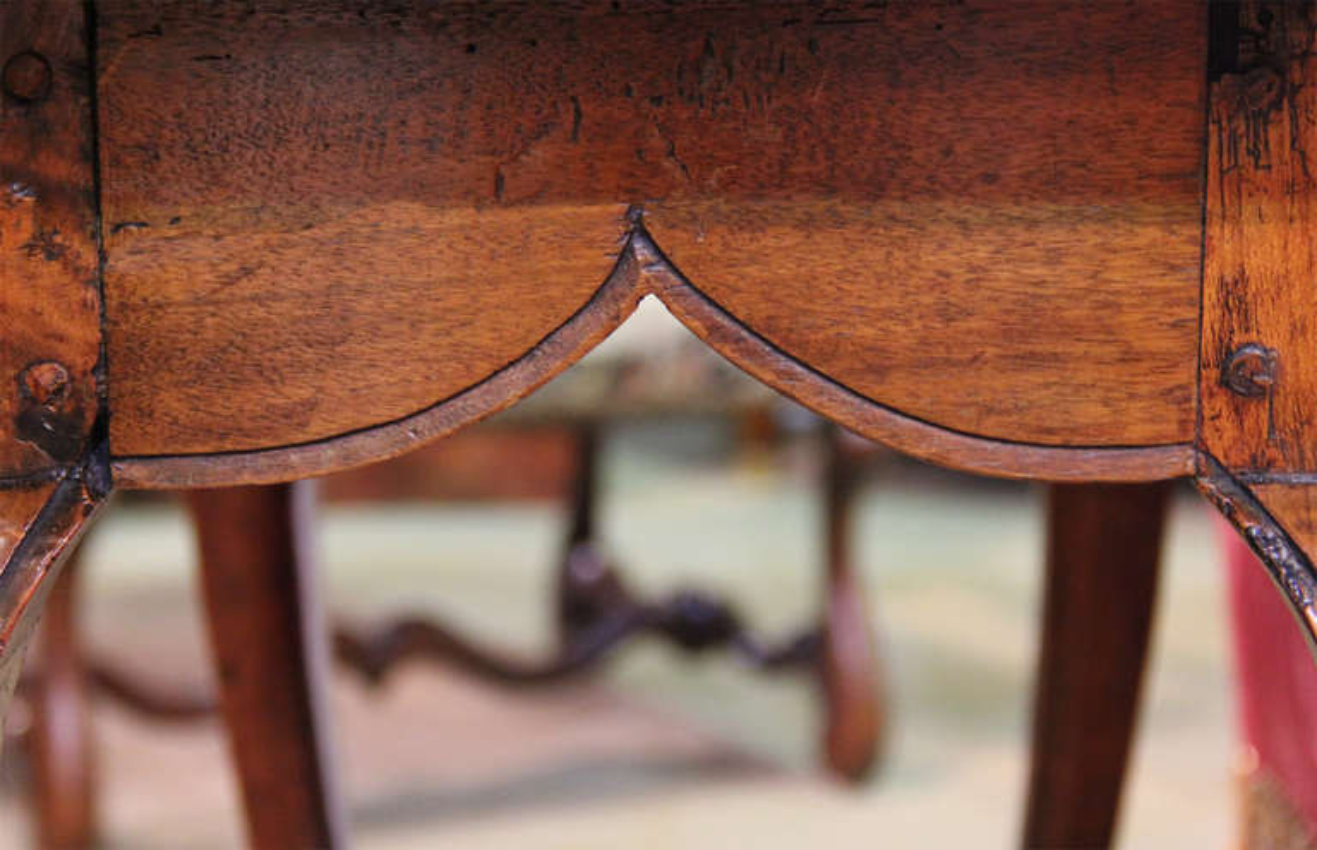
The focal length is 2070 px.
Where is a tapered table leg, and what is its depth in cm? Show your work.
Pixel: (847, 633)
Edge pixels: (834, 427), (854, 780)
Apparent span = √((854 - 834)² + (780 - 427)²) = 354 px
Physical span ≈ 35.0 cm
Depth = focal length · physical span / apparent span = 2070 · 35.0 / 354 = 204.7 cm
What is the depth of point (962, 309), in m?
0.741
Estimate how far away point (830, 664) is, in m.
2.062
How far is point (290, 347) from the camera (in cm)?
73.9
